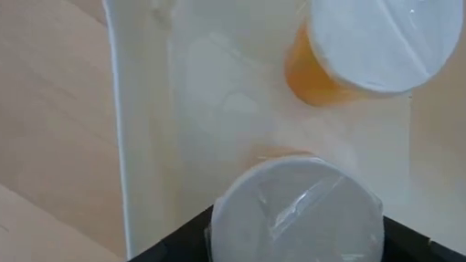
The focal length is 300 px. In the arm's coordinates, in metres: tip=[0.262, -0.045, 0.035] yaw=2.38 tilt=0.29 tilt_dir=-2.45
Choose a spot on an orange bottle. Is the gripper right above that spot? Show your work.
Orange bottle: at (291, 232)
Spot straight below the gripper: (293, 215)
Gap right in the image ≈ -0.005 m
Gap up in the image ≈ 0.004 m
Image right, in the arm's axes = (cos(yaw), sin(yaw)) = (cos(2.38), sin(2.38)) = (-0.724, 0.690)
Image up, in the arm's axes = (-sin(yaw), cos(yaw)) = (-0.690, -0.724)
Move = gap right × image right + gap up × image up = -0.005 × (-0.724, 0.690) + 0.004 × (-0.690, -0.724) = (0.001, -0.006) m
New position = tip + move = (0.262, -0.045) + (0.001, -0.006) = (0.263, -0.051) m
Distance to move = √(0.001² + (-0.006)²) = 0.006 m
Lined up (within 0.02 m)? 0.006 < 0.02, so yes
